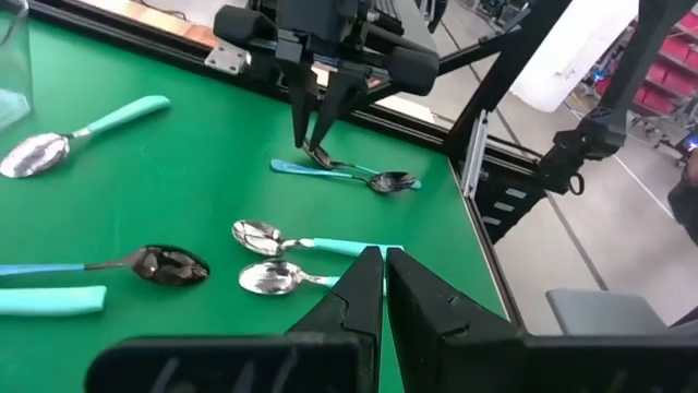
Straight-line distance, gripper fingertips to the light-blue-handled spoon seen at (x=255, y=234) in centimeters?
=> Around 26.1 centimeters
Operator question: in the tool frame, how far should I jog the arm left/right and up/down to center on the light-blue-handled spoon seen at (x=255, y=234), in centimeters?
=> 10.6 centimeters left, then 9.5 centimeters down
